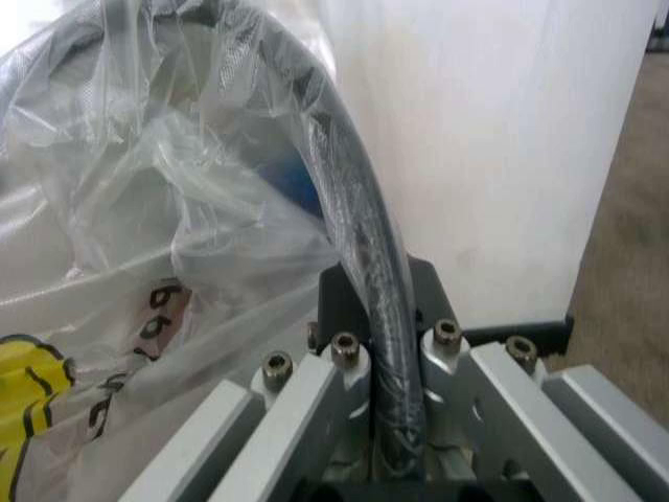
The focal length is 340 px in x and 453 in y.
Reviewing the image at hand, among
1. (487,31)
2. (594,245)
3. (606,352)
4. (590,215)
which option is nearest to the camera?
(487,31)

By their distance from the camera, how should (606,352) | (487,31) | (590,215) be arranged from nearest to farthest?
1. (487,31)
2. (590,215)
3. (606,352)

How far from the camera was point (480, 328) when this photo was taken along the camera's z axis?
52.7 centimetres

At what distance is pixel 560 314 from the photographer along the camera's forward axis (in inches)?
20.48

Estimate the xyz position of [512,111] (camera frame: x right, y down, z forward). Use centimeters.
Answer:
(21.4, -12.6, 39.4)

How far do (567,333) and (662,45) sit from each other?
224.3 centimetres

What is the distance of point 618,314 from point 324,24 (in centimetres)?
64.3

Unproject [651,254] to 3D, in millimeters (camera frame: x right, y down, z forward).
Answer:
(693, 0, 721)

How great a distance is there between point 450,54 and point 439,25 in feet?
0.087

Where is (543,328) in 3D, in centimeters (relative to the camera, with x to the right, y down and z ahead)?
(33.2, 8.6, 52.3)

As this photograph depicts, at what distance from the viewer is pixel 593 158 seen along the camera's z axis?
16.54 inches

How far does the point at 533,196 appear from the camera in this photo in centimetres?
43.8

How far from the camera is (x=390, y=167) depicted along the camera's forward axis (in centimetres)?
41.6

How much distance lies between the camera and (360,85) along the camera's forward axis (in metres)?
0.377

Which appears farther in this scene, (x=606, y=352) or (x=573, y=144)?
(x=606, y=352)

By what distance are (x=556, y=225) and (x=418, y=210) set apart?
0.194 m

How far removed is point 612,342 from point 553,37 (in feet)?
1.368

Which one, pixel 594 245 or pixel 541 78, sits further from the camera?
pixel 594 245

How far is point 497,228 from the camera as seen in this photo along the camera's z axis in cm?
45.5

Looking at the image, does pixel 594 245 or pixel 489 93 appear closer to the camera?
pixel 489 93

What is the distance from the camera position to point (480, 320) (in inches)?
20.37

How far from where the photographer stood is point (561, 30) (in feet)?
1.186

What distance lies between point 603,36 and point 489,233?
0.657 ft
